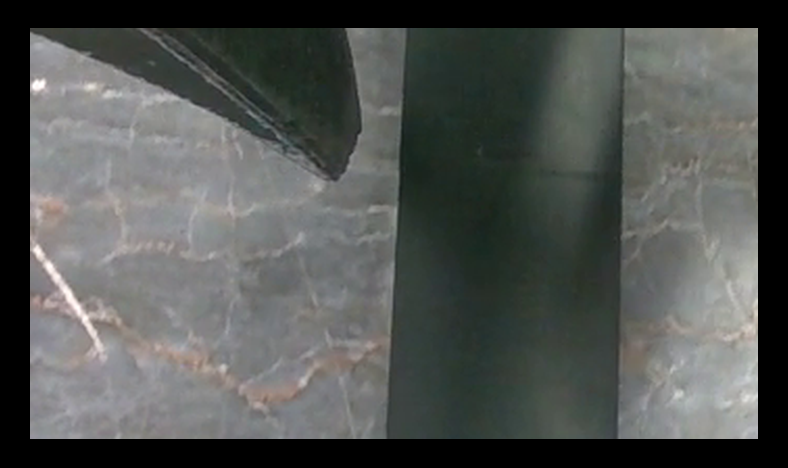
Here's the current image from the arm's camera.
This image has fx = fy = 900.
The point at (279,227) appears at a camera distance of 17 cm.
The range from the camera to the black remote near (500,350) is 15 cm.
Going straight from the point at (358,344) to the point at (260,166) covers 4 cm.
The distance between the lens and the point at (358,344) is 16 cm.
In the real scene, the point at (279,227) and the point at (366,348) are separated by 3 cm, point to point.
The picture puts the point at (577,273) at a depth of 15 cm.
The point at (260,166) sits 17 cm from the camera.
